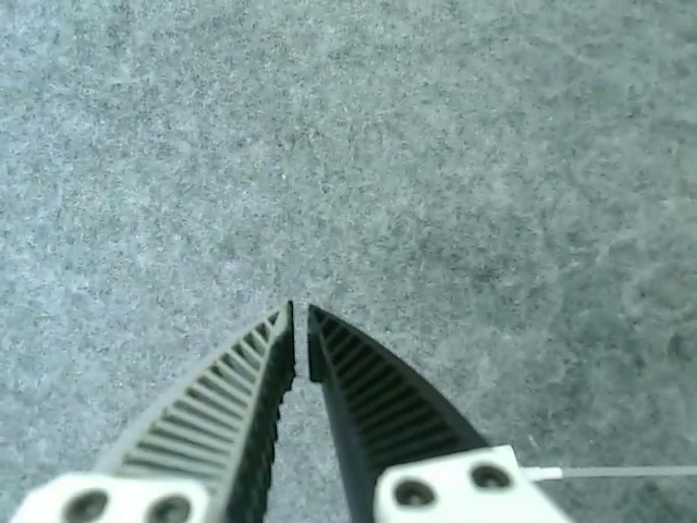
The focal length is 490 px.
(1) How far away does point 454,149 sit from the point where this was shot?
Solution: 0.21 m.
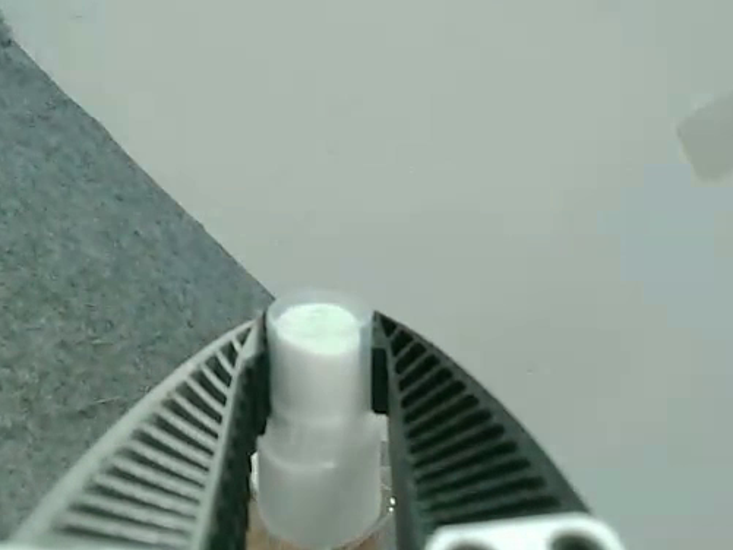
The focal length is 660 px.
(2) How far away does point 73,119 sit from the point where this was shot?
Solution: 0.50 m.
